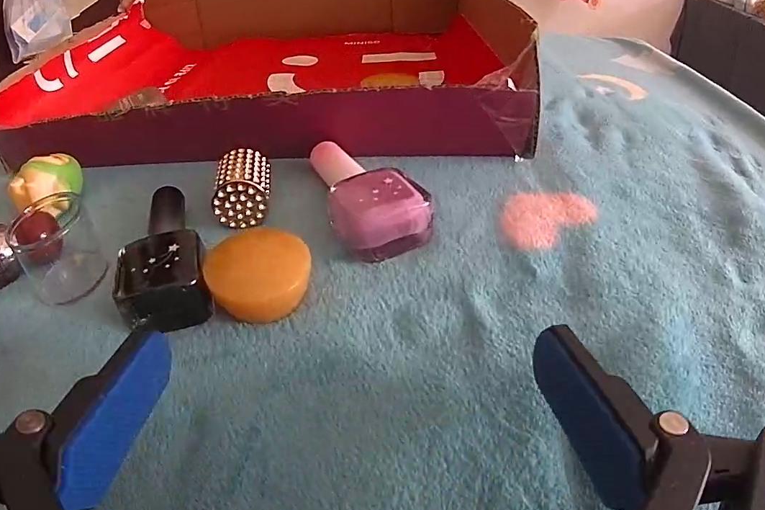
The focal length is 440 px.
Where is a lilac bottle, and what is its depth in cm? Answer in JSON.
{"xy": [378, 211], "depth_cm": 16.5}
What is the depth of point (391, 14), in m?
0.42
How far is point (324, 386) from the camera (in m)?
0.12
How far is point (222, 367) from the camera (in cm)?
13.0
